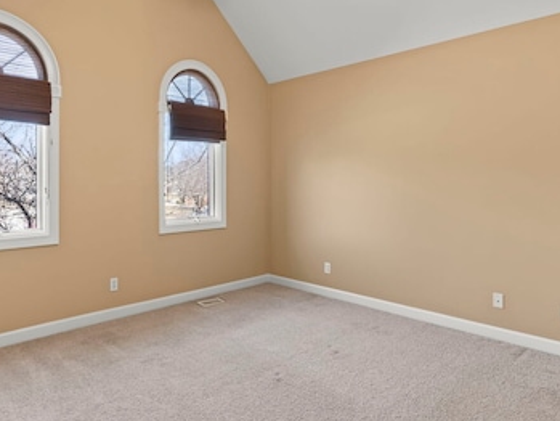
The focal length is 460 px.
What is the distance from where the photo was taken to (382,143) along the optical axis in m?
4.36

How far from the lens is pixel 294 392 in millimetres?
2776

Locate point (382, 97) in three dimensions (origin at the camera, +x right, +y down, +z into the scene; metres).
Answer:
(0.94, -1.06, 4.34)

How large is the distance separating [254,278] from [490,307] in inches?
94.4

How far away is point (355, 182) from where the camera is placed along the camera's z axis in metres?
4.59

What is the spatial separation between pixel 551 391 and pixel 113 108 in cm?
369

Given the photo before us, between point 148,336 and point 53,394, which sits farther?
point 148,336

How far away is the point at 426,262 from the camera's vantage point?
13.6 feet

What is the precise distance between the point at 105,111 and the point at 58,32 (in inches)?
28.2

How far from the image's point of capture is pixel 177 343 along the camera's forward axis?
3472 millimetres

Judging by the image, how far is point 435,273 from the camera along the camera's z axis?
13.5 feet

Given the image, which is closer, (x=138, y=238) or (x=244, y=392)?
(x=244, y=392)

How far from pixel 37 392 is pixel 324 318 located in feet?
7.86

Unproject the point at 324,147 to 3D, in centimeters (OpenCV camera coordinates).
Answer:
(45, -67, 481)

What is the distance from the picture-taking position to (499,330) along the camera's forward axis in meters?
3.78

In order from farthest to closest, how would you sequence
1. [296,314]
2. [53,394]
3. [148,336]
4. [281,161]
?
[281,161]
[296,314]
[148,336]
[53,394]

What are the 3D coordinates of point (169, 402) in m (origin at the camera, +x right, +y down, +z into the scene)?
(-0.64, 1.08, 2.59)

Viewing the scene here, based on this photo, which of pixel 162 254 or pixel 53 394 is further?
pixel 162 254

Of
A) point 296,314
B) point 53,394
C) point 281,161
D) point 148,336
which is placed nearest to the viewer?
point 53,394

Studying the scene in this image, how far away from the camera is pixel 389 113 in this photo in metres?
4.30

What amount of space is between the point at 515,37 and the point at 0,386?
425cm

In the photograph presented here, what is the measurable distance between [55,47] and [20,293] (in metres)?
1.94

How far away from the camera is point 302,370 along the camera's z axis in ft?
10.2
